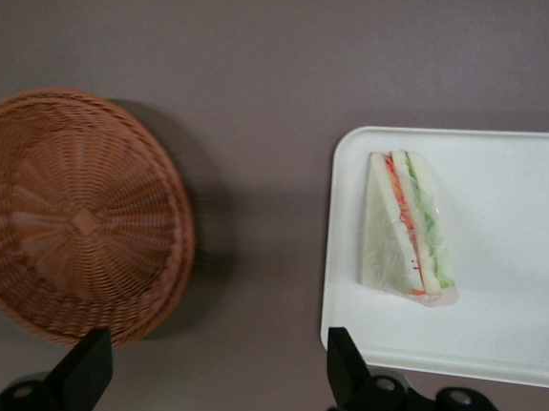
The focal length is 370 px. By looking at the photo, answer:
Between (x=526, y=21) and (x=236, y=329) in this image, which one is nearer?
(x=526, y=21)

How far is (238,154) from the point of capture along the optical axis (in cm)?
40.2

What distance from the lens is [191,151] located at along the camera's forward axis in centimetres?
40.8

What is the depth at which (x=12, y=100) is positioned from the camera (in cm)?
37.1

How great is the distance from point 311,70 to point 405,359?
33.2 centimetres

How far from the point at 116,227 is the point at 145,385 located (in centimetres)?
22.3

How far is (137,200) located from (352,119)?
251mm

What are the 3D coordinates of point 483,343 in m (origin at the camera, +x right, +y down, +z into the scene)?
(0.226, 0.150, 0.403)

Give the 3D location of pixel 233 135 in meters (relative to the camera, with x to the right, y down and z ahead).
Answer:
(-0.044, -0.075, 0.398)

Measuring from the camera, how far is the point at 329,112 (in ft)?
1.24

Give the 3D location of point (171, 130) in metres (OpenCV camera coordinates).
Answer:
(-0.114, -0.083, 0.406)

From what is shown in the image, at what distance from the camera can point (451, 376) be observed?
1.369 ft

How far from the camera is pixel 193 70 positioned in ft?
1.28

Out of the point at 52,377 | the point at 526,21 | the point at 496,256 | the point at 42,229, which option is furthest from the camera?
the point at 42,229

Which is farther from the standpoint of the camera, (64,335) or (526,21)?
(64,335)

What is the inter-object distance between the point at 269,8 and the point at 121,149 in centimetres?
21.5

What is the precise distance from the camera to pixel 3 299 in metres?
0.43

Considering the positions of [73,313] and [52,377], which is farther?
[73,313]

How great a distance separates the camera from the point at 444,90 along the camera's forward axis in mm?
358

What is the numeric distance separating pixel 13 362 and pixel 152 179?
362 millimetres

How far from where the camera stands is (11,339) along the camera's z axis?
1.654 feet

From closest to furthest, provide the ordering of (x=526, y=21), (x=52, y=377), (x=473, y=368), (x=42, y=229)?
(x=52, y=377)
(x=526, y=21)
(x=473, y=368)
(x=42, y=229)

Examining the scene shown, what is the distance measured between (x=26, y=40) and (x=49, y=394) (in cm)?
44.9
